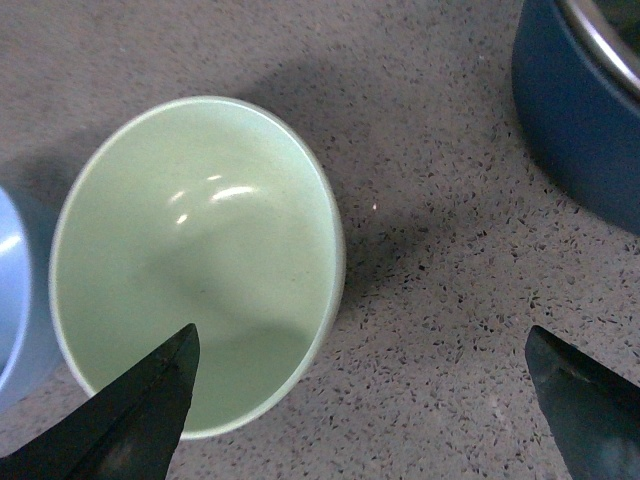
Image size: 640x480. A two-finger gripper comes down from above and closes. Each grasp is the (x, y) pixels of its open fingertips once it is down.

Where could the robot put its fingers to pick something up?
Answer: [[209, 255], [219, 91]]

